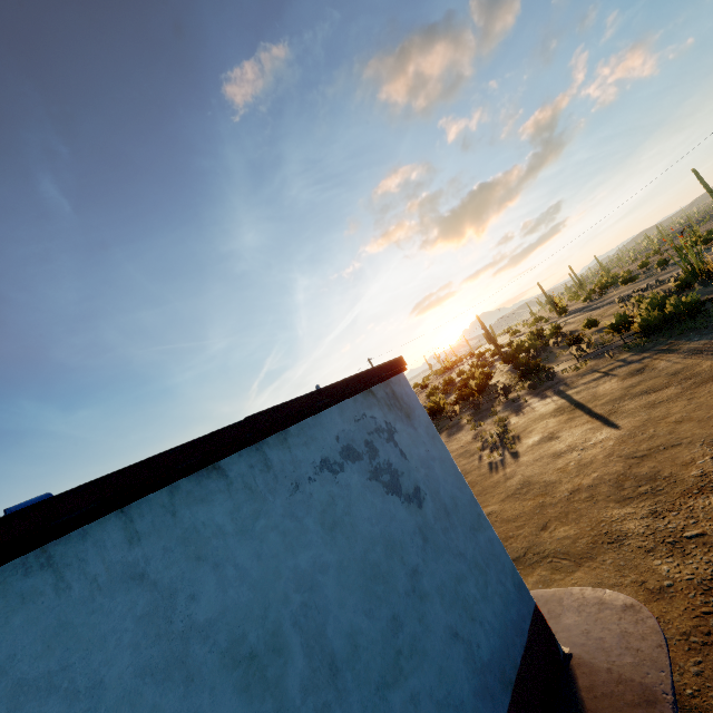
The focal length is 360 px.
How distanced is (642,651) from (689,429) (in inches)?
278

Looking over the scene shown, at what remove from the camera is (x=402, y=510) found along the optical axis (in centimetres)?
449

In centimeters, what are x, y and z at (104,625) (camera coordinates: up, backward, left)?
(-173, -229, 162)

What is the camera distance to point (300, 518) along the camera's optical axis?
139 inches

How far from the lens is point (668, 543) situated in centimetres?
624

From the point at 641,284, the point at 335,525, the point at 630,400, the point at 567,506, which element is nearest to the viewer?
the point at 335,525

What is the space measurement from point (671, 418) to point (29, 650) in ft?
45.9

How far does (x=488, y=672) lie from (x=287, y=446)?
3.58 meters

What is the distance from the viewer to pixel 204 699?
2443mm

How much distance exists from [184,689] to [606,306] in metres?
59.0

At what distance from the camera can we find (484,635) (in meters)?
4.40

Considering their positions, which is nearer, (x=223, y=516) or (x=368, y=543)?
(x=223, y=516)

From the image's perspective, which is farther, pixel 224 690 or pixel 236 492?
pixel 236 492

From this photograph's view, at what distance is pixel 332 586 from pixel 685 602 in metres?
5.35

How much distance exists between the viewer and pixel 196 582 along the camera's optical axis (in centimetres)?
272

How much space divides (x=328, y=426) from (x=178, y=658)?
241cm

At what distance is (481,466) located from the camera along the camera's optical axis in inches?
607

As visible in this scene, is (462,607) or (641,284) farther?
(641,284)

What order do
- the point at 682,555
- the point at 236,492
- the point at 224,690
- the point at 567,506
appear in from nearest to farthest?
the point at 224,690, the point at 236,492, the point at 682,555, the point at 567,506

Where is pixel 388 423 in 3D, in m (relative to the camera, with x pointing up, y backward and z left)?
(-0.96, -5.10, -0.45)

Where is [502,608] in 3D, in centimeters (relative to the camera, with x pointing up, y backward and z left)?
(-344, -486, -200)

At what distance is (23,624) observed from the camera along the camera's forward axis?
6.82ft

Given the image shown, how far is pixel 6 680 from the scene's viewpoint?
6.40ft
